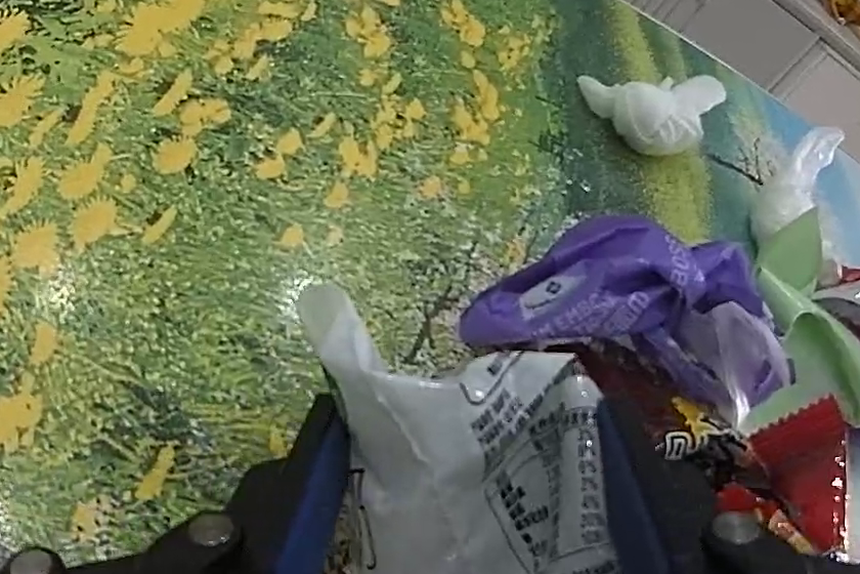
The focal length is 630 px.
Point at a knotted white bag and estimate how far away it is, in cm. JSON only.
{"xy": [647, 107], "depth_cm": 25.9}
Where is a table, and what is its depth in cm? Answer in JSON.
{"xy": [74, 127], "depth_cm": 15.4}
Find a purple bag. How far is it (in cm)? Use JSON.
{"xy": [616, 291], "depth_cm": 16.2}
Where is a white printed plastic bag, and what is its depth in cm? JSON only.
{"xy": [483, 506], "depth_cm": 11.2}
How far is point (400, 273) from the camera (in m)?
0.181
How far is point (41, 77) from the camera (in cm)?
15.7
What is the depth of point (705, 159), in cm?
31.2
